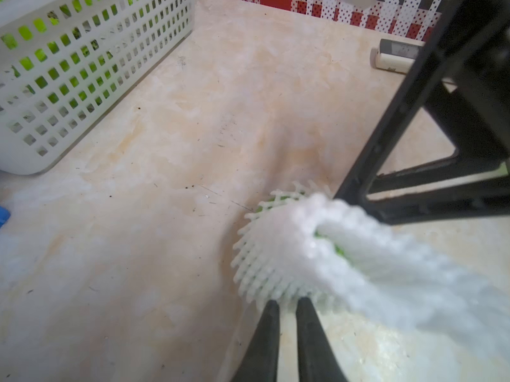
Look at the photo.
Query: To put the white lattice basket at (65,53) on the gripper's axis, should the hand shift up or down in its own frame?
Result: Up.
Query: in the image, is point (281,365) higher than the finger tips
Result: No.
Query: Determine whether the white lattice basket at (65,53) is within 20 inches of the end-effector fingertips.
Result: Yes.
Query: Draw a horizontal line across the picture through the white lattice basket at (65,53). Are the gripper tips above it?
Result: No.
